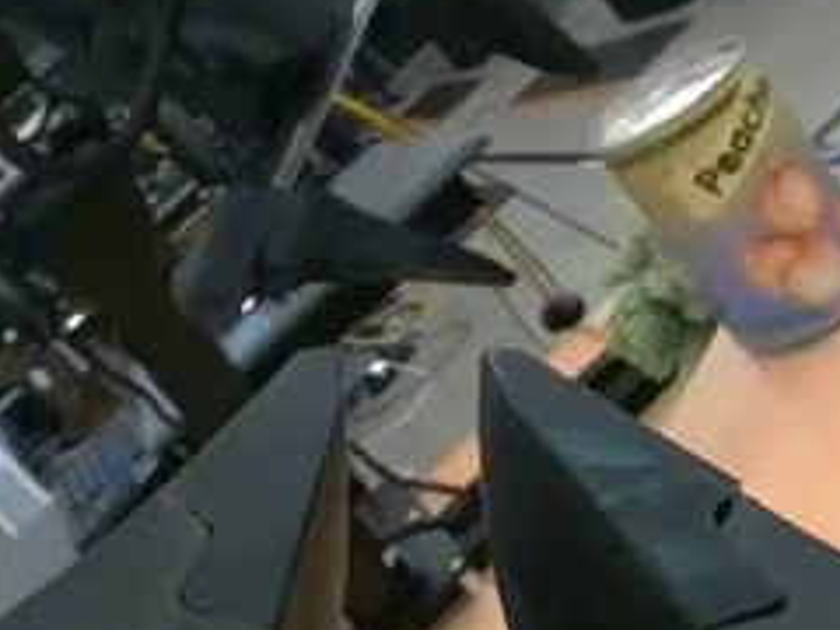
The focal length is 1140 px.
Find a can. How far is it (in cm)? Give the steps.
Position in the image: (757, 222)
Endpoints: (663, 255), (812, 151)
Size in the image = sqrt((812 - 663)^2 + (255 - 151)^2) = 182 px
True size: about 6.5 cm
Depth = focal length * true size / size in the image = 1140 * 6.5 / 182 = 40.7 cm
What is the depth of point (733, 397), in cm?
42.6
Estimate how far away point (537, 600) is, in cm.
9.3
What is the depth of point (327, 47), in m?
0.352
